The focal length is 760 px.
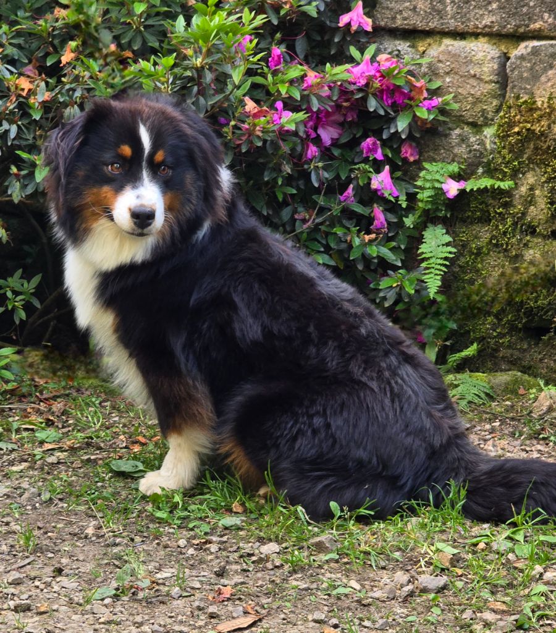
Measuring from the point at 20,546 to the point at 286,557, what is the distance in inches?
42.7

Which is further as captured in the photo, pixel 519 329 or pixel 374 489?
pixel 519 329

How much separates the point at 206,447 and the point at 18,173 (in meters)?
2.09

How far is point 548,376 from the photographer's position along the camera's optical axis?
498 cm

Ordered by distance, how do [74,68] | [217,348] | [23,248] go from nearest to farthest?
[217,348] < [74,68] < [23,248]

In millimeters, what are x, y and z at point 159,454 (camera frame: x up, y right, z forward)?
(-743, -640, 4098)

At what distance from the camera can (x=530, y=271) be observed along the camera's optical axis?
4.92 metres

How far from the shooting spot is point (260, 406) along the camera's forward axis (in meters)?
3.48

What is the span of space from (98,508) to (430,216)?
9.53ft

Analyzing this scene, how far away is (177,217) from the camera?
351cm

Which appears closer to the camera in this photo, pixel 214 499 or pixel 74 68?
pixel 214 499

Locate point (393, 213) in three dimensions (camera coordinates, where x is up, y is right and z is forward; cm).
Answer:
(70, 79, 516)

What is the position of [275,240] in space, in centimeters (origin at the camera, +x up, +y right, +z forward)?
(38, -1, 378)

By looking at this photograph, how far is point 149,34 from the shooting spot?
14.7 feet

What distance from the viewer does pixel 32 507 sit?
348 cm

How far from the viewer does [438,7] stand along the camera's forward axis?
4.98m

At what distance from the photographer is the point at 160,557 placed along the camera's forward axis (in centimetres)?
308

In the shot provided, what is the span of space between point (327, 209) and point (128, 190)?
203 cm

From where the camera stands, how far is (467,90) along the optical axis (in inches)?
196

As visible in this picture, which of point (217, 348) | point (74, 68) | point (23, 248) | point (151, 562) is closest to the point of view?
point (151, 562)

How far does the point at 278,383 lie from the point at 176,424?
0.54m

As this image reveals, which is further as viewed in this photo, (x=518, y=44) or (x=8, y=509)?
(x=518, y=44)

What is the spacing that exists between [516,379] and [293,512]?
7.18ft
